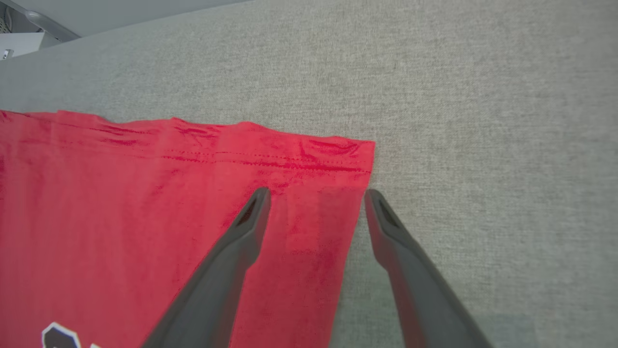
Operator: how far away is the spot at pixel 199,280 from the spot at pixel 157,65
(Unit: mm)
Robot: Around 179 mm
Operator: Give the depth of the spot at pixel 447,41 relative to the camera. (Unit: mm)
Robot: Around 138 mm
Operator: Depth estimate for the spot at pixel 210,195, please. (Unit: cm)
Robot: Around 13.9 cm
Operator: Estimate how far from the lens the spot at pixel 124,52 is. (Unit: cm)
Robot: Around 18.8 cm
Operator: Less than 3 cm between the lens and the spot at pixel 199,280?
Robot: No
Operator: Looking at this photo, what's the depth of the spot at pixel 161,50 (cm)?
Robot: Around 18.0 cm
